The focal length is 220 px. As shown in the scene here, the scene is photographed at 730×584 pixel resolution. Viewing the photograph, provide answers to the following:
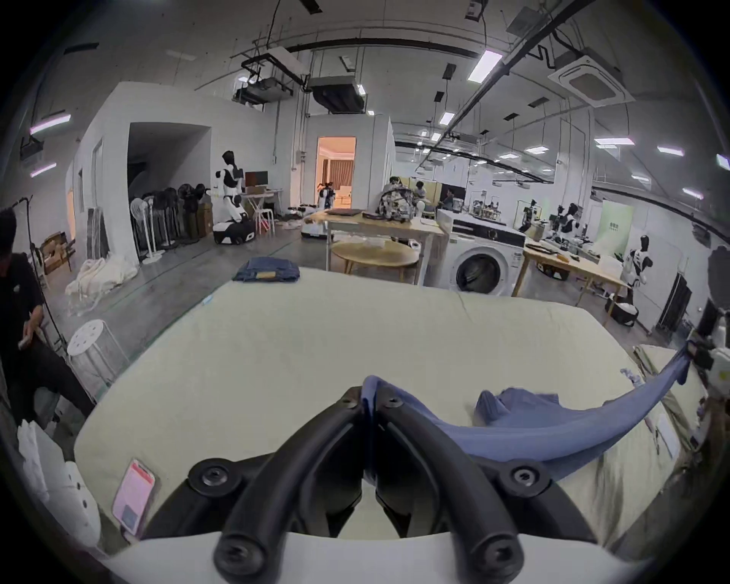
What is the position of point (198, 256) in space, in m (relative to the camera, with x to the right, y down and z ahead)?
(-2.470, -0.530, 2.572)

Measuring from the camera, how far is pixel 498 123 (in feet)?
18.77

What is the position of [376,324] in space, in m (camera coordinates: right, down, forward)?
(0.037, 0.100, 0.675)

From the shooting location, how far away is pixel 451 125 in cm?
563.9

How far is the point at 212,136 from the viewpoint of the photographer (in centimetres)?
288.6

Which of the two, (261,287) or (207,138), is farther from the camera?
(207,138)

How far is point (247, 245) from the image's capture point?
3.09 meters

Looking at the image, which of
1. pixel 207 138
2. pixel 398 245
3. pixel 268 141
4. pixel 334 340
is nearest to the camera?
pixel 334 340

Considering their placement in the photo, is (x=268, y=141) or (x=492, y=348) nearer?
(x=492, y=348)

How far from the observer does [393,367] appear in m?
0.52

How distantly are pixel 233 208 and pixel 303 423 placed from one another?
3.57 metres

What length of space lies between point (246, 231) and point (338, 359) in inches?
130.95

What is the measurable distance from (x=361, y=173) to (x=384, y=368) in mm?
6070

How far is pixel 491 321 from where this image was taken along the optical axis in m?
0.74

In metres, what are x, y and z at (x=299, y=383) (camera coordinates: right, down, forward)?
(-0.147, 0.201, 0.440)

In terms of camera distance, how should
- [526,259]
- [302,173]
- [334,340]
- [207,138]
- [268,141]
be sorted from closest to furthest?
[334,340] < [526,259] < [207,138] < [268,141] < [302,173]

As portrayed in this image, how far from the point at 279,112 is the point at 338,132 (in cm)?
176.6

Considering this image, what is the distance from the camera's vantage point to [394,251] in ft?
6.02

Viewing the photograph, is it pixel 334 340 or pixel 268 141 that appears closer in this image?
pixel 334 340

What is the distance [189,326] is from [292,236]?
136.42 inches

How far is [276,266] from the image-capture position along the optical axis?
899 mm

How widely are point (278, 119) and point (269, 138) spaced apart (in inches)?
22.51

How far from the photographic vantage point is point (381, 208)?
1.56m
